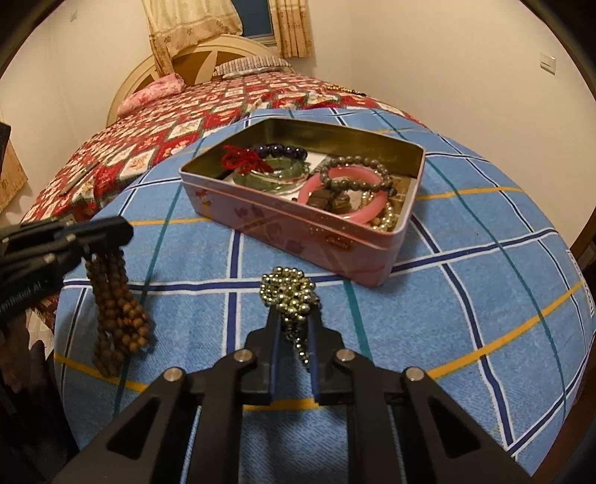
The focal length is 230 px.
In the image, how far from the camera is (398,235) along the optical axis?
4.36 inches

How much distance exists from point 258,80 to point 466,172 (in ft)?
4.091

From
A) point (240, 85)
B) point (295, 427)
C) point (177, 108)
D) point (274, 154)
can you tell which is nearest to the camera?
point (295, 427)

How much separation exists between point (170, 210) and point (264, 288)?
0.155 metres

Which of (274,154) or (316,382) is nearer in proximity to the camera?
(316,382)

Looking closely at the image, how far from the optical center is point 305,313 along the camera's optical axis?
0.366ft

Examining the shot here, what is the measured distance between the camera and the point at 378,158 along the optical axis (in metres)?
0.221

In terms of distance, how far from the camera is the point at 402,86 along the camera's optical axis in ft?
3.897

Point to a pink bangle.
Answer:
(353, 216)

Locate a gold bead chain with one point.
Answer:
(289, 292)

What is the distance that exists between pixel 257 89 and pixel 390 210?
859 millimetres

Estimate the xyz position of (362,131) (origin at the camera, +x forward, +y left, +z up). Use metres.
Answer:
(0.206, -0.075, 0.129)

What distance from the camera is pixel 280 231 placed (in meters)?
0.155

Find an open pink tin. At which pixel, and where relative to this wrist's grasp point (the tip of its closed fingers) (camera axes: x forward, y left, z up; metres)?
(291,231), offset (0.019, 0.001, 0.051)

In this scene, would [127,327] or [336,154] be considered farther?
[336,154]

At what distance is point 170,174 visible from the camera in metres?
0.263

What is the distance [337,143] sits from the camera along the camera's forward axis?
0.776 ft

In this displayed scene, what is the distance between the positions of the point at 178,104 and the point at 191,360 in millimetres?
1171

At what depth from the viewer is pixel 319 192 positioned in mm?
173

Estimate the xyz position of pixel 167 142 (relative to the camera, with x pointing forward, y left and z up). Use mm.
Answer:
(399, 265, 242)
